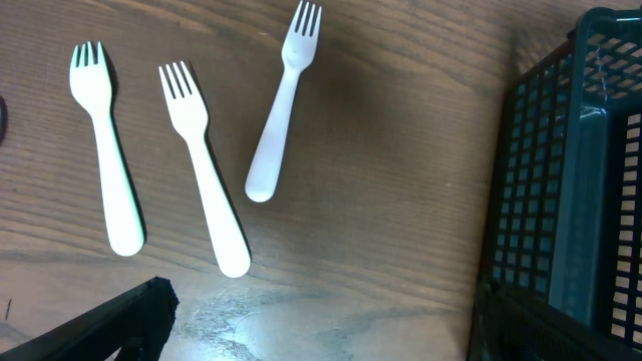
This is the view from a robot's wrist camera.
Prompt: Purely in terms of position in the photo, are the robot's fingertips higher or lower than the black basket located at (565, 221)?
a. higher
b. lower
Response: b.

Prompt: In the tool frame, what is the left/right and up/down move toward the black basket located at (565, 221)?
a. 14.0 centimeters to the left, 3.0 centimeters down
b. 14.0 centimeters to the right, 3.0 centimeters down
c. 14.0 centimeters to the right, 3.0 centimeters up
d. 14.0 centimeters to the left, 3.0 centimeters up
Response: b.

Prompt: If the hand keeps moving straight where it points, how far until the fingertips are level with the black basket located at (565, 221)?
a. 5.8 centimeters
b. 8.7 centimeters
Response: b.

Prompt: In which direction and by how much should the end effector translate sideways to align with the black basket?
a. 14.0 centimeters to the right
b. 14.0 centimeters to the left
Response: a.

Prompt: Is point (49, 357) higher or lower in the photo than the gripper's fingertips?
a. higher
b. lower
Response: b.

